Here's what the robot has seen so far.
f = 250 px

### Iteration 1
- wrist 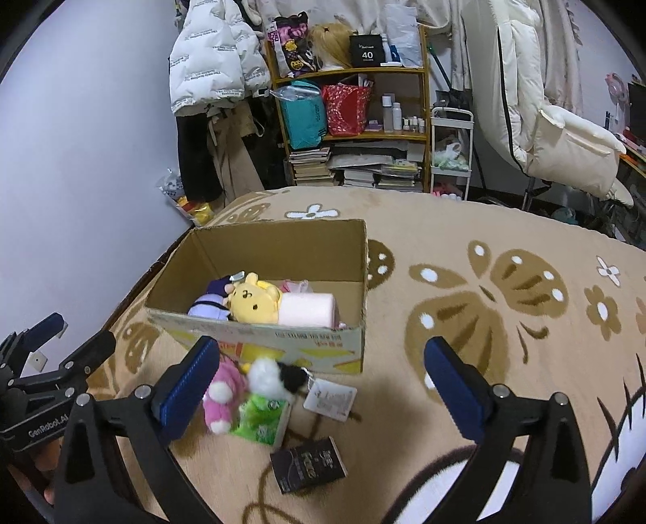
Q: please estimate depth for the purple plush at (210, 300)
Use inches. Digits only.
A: 11.6
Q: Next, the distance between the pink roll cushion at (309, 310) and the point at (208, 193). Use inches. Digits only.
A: 43.1

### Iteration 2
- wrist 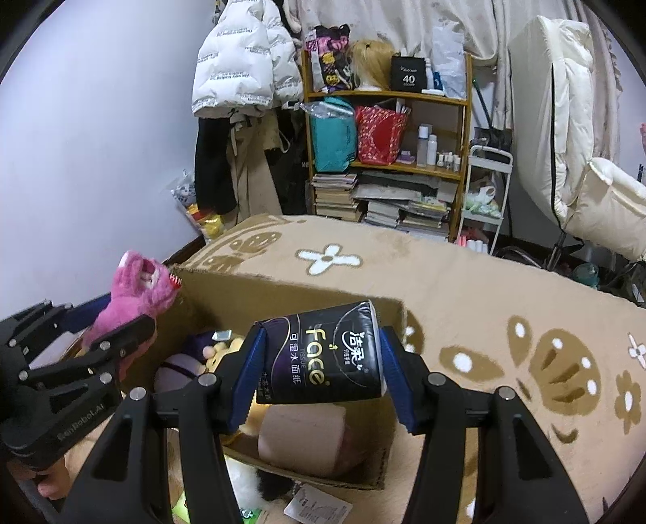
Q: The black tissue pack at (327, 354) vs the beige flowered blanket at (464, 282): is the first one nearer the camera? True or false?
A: true

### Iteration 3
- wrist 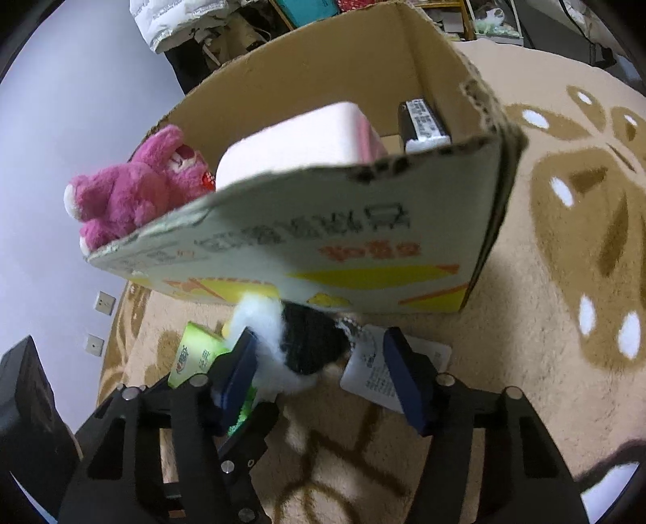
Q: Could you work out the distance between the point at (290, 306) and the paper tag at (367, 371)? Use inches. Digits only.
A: 2.1
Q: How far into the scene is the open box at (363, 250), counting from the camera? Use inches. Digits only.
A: 2.3
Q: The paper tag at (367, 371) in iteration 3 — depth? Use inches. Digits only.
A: 4.8
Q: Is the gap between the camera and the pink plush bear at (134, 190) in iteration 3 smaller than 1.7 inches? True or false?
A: false
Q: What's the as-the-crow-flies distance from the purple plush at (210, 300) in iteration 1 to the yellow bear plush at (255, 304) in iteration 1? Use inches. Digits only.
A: 2.5
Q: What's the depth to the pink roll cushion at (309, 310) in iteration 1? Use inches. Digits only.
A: 8.6
